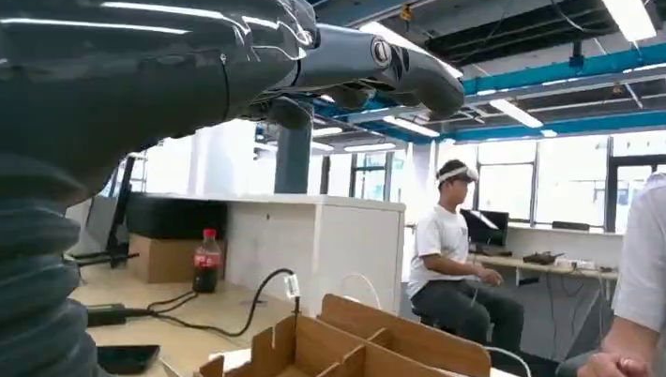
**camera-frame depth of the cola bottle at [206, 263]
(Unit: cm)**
95.5cm

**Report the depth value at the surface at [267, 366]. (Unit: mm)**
366mm

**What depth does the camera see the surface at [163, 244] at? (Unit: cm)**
106.7cm

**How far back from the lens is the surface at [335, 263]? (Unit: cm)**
63.2cm

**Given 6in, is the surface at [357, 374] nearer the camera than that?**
no

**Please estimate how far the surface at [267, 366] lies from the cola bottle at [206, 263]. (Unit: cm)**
63.5cm

